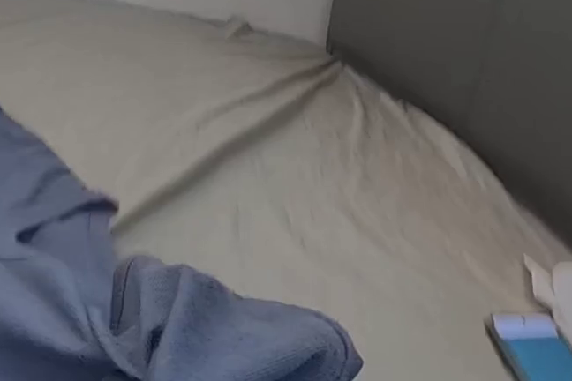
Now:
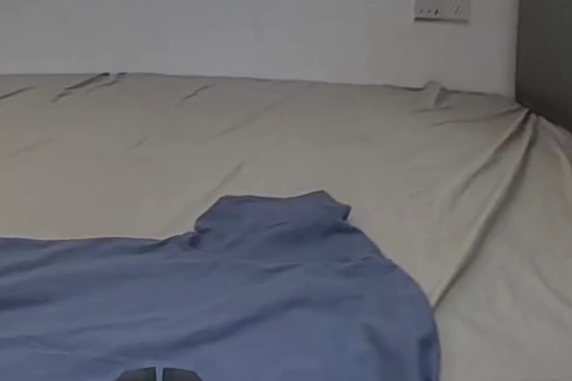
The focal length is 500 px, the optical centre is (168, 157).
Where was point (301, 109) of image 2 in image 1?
[75, 20]
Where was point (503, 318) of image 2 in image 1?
[209, 261]
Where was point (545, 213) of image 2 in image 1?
[313, 151]
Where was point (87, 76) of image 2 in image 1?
out of view
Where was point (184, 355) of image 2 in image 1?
out of view
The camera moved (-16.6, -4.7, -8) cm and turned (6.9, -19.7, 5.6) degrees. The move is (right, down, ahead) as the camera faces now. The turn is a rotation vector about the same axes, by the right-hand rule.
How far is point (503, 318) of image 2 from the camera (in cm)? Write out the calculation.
Same point in image 1: (209, 261)
Lens distortion: too large to triangulate
Depth by eye ≈ 39.7 cm
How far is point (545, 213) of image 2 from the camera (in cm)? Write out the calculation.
Same point in image 1: (313, 151)
Lens distortion: too large to triangulate
Depth by eye ≈ 58.0 cm
